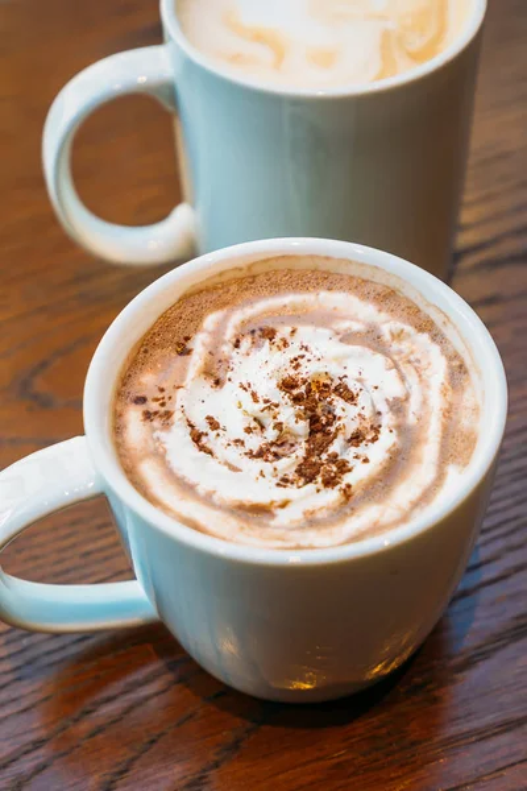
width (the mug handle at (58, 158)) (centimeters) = 4.0
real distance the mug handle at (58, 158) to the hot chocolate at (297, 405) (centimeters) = 13.0
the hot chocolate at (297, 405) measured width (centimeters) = 8.3
